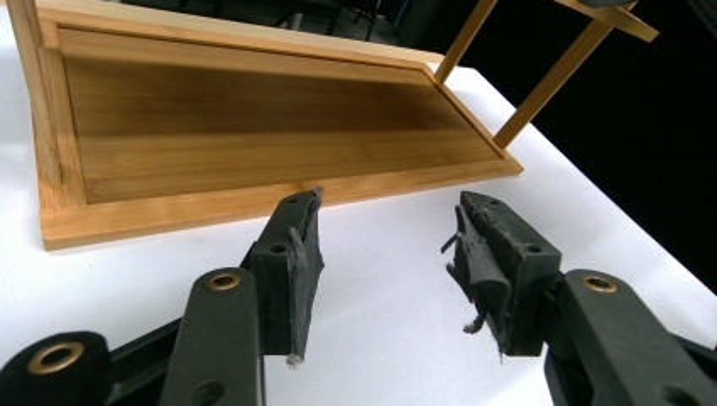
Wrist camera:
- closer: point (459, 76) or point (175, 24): Point (175, 24).
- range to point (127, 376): 0.061 metres.
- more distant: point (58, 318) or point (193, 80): Point (193, 80).
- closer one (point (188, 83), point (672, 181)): Point (188, 83).
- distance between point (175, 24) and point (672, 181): 1.287 metres.
